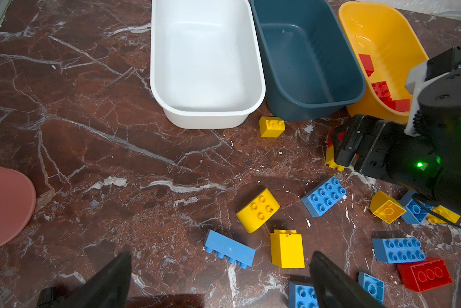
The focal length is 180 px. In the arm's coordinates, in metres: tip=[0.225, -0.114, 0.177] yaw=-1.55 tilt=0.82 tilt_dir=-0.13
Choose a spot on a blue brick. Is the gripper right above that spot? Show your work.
Blue brick: at (239, 254)
Where the gripper would land: (198, 243)
Error right in the image ≈ 0.051 m
Error up in the image ≈ -0.011 m
Image right, in the arm's axes = (cos(yaw), sin(yaw)) = (cos(-1.55), sin(-1.55)) = (0.021, -1.000)
Image up, in the arm's axes = (-sin(yaw), cos(yaw)) = (1.000, 0.021)
Move = error right × image right + error up × image up = 0.051 × (0.021, -1.000) + (-0.011) × (1.000, 0.021) = (-0.010, -0.051) m
Target = tip + move = (0.225, -0.114) + (-0.010, -0.051) = (0.215, -0.165) m
Distance to move = √((-0.010)² + (-0.051)²) = 0.052 m
Lined up (within 0.02 m)? 0.052 ≥ 0.02, so no
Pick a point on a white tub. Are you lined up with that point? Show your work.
White tub: at (207, 75)
Where the gripper would land: (198, 243)
Error right in the image ≈ 0.007 m
Error up in the image ≈ 0.267 m
Image right, in the arm's axes = (cos(yaw), sin(yaw)) = (cos(-1.55), sin(-1.55)) = (0.021, -1.000)
Image up, in the arm's axes = (-sin(yaw), cos(yaw)) = (1.000, 0.021)
Move = error right × image right + error up × image up = 0.007 × (0.021, -1.000) + 0.267 × (1.000, 0.021) = (0.267, -0.001) m
Target = tip + move = (0.225, -0.114) + (0.267, -0.001) = (0.492, -0.115) m
Distance to move = √(0.267² + (-0.001)²) = 0.267 m
Lined up (within 0.02 m)? 0.267 ≥ 0.02, so no
